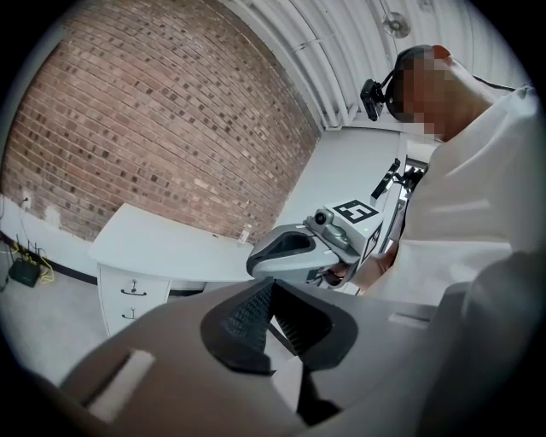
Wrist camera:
Out of the point at (318,173) and the point at (210,250), closest to the camera is the point at (210,250).
The distance from the camera to the point at (295,215) comes out to 1.3 m.
From where the picture was taken, the point at (181,201) is about 0.8 m away.
